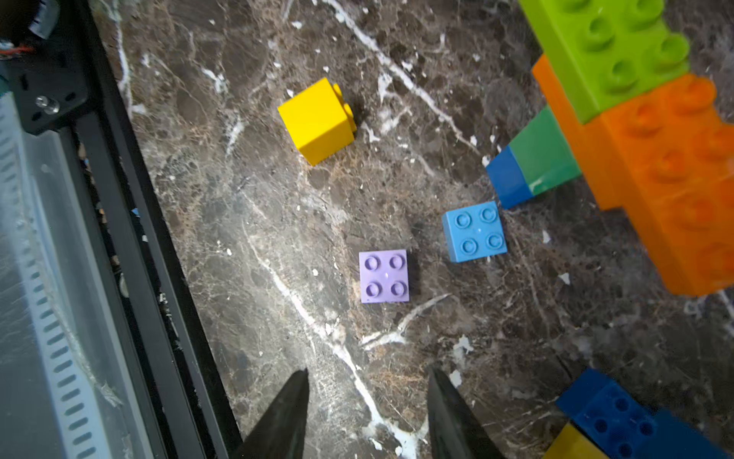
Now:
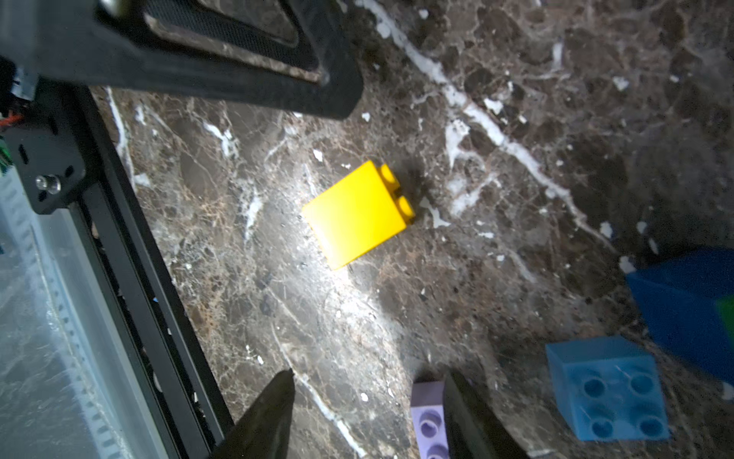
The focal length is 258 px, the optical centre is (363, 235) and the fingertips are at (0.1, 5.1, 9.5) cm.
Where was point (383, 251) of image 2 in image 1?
[334, 159]
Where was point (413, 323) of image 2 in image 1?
[354, 210]
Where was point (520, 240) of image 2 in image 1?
[424, 149]
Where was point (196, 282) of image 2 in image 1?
[177, 190]
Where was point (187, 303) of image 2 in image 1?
[166, 208]
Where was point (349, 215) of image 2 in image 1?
[310, 112]
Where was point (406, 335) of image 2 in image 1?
[349, 219]
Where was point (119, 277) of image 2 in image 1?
[101, 191]
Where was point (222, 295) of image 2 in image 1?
[200, 199]
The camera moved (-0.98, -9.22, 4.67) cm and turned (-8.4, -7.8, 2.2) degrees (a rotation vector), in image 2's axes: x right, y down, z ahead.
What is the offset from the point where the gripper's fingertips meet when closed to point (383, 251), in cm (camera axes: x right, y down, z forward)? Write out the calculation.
Match in image 1: (334, 159)
Lens distortion: small
Without the rotation = (334, 159) rotated by (8.4, 7.8, -2.2) degrees = (365, 117)
Disparity in y = 117 - 251 = -134 px
Pixels from centre = 117 - 235 = -118 px
Depth = (focal length * move down - pixels from centre * move ahead) / disparity = (258 * (-9.22) - (-118) * 4.67) / (-134) = (-2378.76 - (-551.06)) / (-134) = -1827.7 / (-134) = 13.6 cm
Right of the camera = (x - centre x) * depth / focal length = (383 - 363) * 13.6 / 258 = 1.1 cm
Down from the camera = (y - centre y) * depth / focal length = (251 - 235) * 13.6 / 258 = 0.8 cm
Offset = (right, down, depth) - fingertips = (1.1, 0.8, 13.6) - (0.1, 5.1, 9.5) = (1.0, -4.3, 4.1) cm
Between the fingers? no
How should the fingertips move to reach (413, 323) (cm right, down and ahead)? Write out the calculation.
Match in image 1: (354, 210)
Lens distortion: small
Without the rotation = (354, 210) rotated by (8.4, 7.8, -2.2) degrees = (388, 170)
Disparity in y = 170 - 323 = -153 px
Pixels from centre = 170 - 235 = -65 px
Depth = (focal length * move down - pixels from centre * move ahead) / disparity = (258 * (-9.22) - (-65) * 4.67) / (-153) = (-2378.76 - (-303.55)) / (-153) = -2075.21 / (-153) = 13.6 cm
Right of the camera ~ 2.6 cm
Down from the camera ~ 4.3 cm
Offset = (right, down, depth) - fingertips = (2.6, 4.3, 13.6) - (0.1, 5.1, 9.5) = (2.5, -0.8, 4.1) cm
Between the fingers? no
